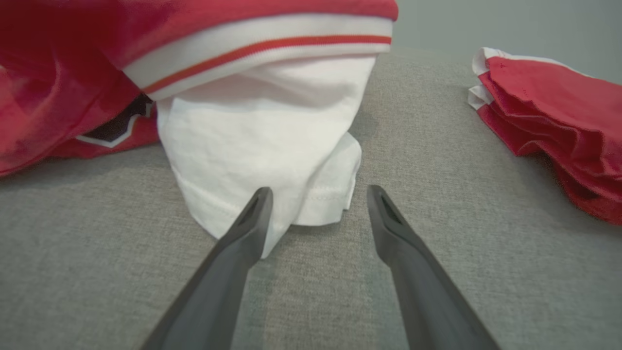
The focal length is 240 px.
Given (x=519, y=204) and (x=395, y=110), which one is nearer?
(x=519, y=204)

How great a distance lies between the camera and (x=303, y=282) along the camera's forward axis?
10.5 cm

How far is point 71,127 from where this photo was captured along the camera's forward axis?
115 mm

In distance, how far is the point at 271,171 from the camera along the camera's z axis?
107 mm

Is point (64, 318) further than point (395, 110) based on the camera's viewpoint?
No

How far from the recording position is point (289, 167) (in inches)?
4.25

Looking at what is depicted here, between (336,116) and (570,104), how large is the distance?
5.84 inches

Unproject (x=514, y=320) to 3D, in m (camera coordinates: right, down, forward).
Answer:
(0.090, 0.064, 0.100)

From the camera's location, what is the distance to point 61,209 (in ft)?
0.391

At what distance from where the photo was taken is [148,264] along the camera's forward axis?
0.348 feet

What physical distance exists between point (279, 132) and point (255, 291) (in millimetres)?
71

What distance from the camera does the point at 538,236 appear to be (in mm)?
126

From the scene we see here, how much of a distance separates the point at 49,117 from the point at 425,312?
0.168 metres

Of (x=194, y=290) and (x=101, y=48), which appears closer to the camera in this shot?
(x=194, y=290)

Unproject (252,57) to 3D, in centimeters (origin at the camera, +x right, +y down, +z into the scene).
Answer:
(-2.3, -4.6, 9.4)

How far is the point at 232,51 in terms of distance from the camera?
0.092 metres

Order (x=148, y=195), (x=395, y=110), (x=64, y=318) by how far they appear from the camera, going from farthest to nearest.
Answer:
(x=395, y=110), (x=148, y=195), (x=64, y=318)

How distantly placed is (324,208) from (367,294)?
0.041 metres

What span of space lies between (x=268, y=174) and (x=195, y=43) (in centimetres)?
5.9

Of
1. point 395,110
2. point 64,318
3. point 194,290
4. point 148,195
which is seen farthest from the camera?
point 395,110

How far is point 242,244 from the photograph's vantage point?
77mm

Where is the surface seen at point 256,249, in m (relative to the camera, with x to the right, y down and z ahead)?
(-0.019, 0.026, 0.084)

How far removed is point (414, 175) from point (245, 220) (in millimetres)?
107
